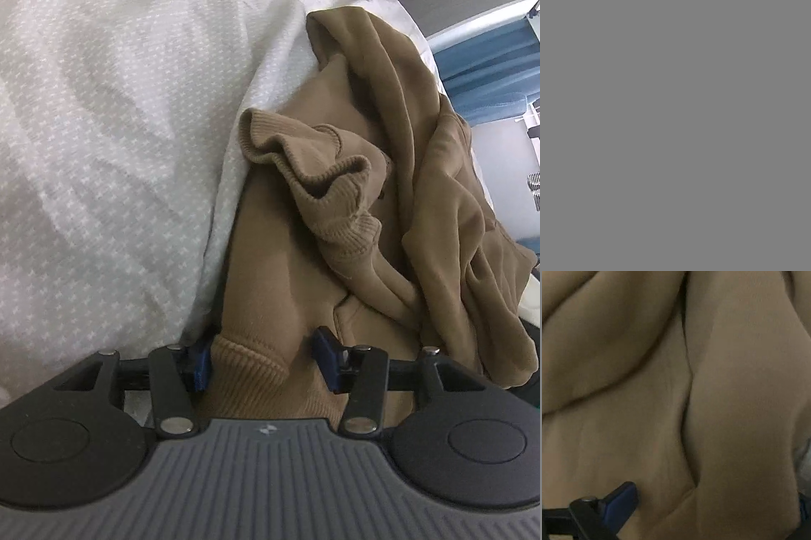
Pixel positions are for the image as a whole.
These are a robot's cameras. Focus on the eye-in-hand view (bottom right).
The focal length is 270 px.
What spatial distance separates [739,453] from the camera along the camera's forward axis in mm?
99

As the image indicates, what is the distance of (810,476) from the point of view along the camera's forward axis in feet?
0.452

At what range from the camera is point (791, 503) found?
9.1 centimetres

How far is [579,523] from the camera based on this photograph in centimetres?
7.7

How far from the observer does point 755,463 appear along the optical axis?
9.6 centimetres

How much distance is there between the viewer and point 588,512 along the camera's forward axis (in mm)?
84
